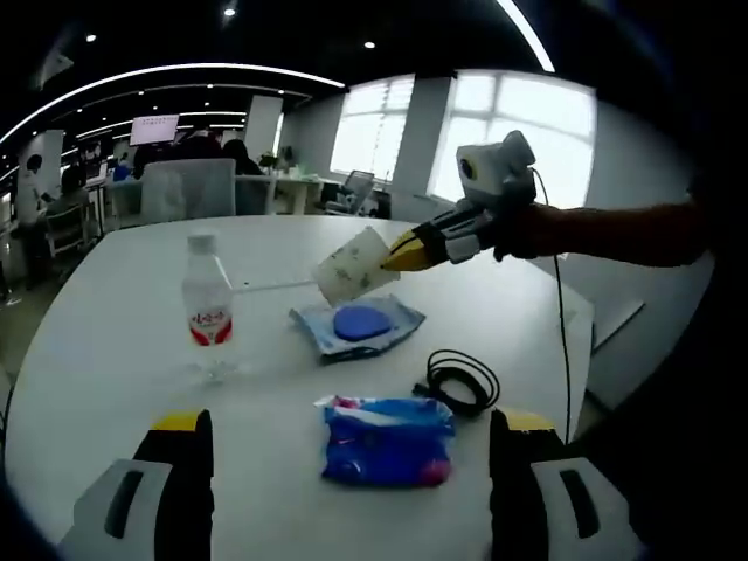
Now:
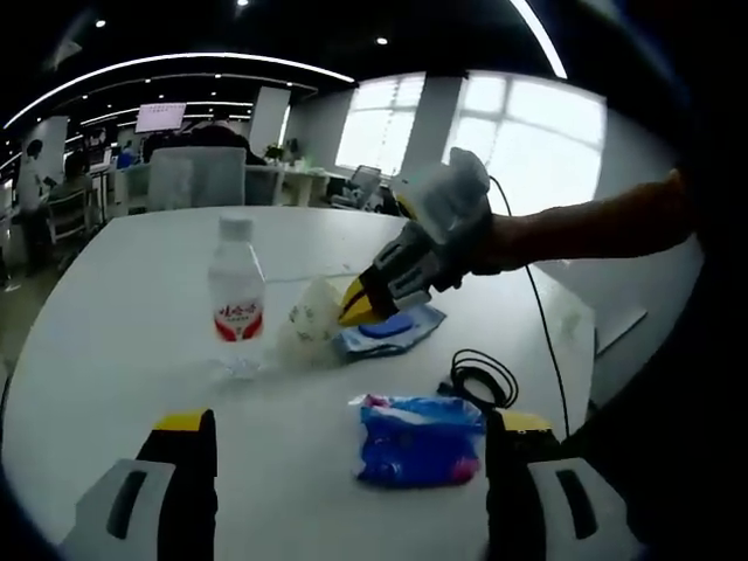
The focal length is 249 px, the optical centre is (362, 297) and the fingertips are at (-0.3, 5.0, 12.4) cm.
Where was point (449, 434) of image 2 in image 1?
[418, 435]
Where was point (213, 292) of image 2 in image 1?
[186, 302]
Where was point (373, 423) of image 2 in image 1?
[336, 423]
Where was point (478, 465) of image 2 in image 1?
[453, 467]
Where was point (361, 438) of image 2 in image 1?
[325, 438]
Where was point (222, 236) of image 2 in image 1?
[191, 250]
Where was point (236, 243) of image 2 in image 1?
[203, 256]
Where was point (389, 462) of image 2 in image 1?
[352, 461]
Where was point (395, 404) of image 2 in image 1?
[364, 406]
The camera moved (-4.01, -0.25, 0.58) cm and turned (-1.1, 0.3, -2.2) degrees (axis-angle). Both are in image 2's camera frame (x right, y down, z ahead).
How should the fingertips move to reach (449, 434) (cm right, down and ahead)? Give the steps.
In image 1: (418, 435)
Lens distortion: too large to triangulate
Depth by eye ≈ 20.7 cm
Right of the camera ≈ 8.5 cm
Down from the camera ≈ 13.4 cm
Offset = (right, down, depth) − fingertips = (8.5, 13.4, 20.7) − (-0.3, 5.0, 12.4) = (8.8, 8.4, 8.3) cm
Between the fingers? no
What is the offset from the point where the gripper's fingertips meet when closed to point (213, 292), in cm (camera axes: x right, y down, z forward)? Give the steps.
In image 1: (186, 302)
Lens distortion: too large to triangulate
Depth by eye ≈ 18.8 cm
Right of the camera ≈ -12.9 cm
Down from the camera ≈ -0.4 cm
Offset = (right, down, depth) − fingertips = (-12.9, -0.4, 18.8) − (-0.3, 5.0, 12.4) = (-12.6, -5.4, 6.4) cm
Between the fingers? no
